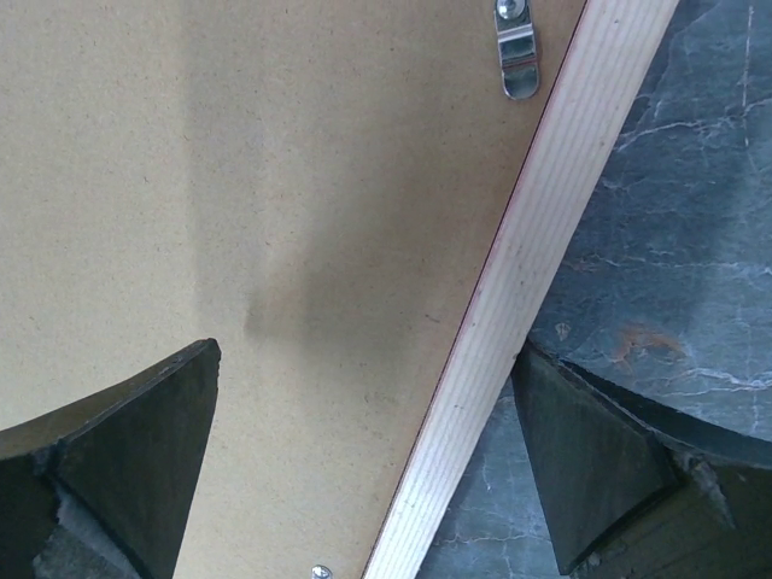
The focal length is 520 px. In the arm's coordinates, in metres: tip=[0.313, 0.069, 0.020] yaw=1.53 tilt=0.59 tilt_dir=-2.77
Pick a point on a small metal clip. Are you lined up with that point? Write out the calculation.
Small metal clip: at (520, 30)
Spot straight below the gripper: (376, 330)
Gap right in the picture ~ 0.035 m
Gap up in the picture ~ 0.082 m
Picture right, in the arm's axes = (cos(yaw), sin(yaw)) = (cos(1.53), sin(1.53)) = (0.041, 0.999)
Picture up, in the arm's axes = (-sin(yaw), cos(yaw)) = (-0.999, 0.041)
Move = gap right * picture right + gap up * picture up = 0.035 * (0.041, 0.999) + 0.082 * (-0.999, 0.041) = (-0.080, 0.038) m
Target = tip + move = (0.313, 0.069) + (-0.080, 0.038) = (0.233, 0.107) m
Distance to move = sqrt((-0.080)**2 + 0.038**2) = 0.089 m
Lined up (within 0.02 m)? 0.089 >= 0.02, so no
